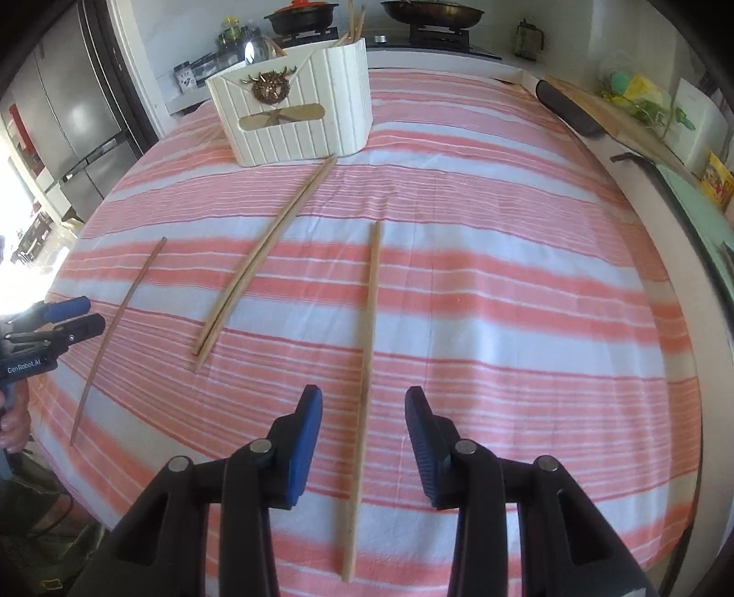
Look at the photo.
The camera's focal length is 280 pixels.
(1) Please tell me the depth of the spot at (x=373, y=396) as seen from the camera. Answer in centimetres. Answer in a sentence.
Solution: I'd estimate 14.9 centimeters.
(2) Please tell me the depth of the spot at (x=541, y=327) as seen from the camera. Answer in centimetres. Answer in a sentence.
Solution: I'd estimate 15.8 centimeters.
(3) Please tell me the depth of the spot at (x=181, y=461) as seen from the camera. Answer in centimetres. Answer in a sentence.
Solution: I'd estimate 6.4 centimeters.
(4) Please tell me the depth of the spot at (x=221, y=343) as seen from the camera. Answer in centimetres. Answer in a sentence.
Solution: I'd estimate 17.2 centimeters.
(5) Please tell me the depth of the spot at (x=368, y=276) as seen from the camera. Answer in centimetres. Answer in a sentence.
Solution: I'd estimate 18.8 centimeters.
